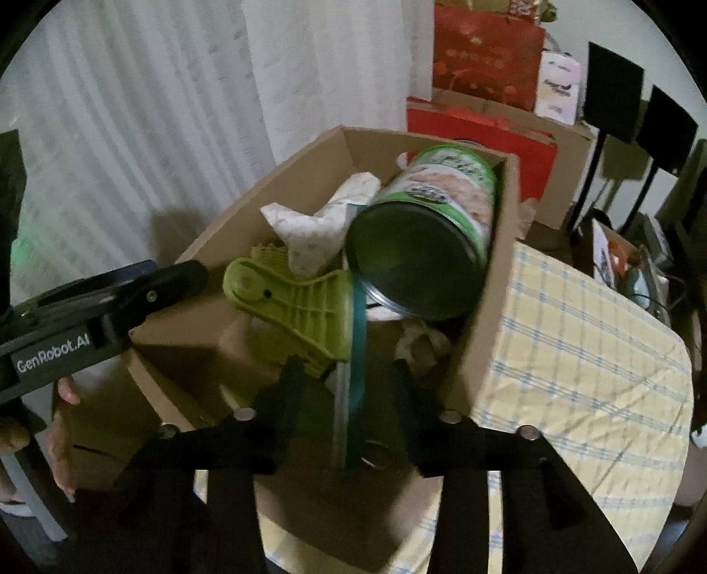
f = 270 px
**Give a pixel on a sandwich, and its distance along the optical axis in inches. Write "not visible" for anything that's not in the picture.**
not visible

